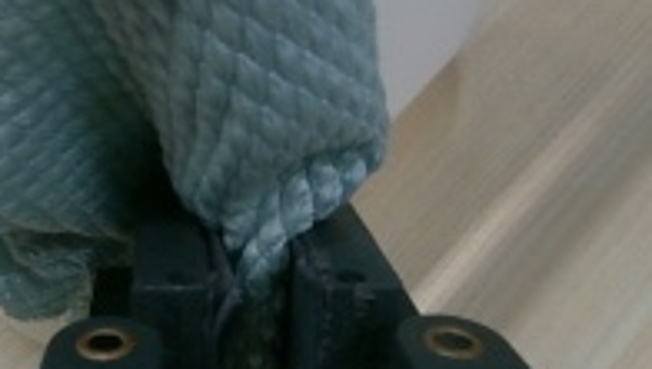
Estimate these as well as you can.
does the camera sit more than 9.5 cm from the spot at pixel (414, 98) Answer: yep
Could you work out the distance between the spot at pixel (553, 54) and the bunched grey-green quilted cloth located at (138, 28)? In centimetres, please. No need to be exact. Use a full sentence. Answer: Taking depth into account, the spot at pixel (553, 54) and the bunched grey-green quilted cloth located at (138, 28) are 19 cm apart.
From the camera's point of view, is the bunched grey-green quilted cloth located at (138, 28) more than 4 cm away? Answer: yep
